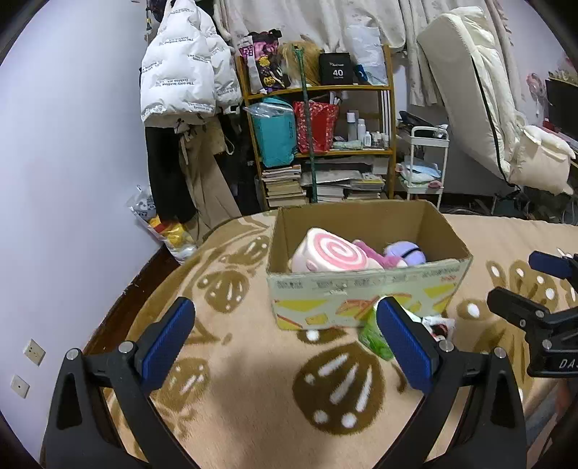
**Could you work out the distance between the surface at (353, 75) and the surface at (335, 319)? Measure in metres.**
1.040

**What's the camera's distance to the surface at (386, 146)? Measure in metres.**
0.970

**What is the true 3D distance from the surface at (281, 239) to the surface at (247, 178)? Measure in metres.**
0.902

**does the surface at (457, 200) exceed 0.6 m in distance from the camera
True or false?**
true

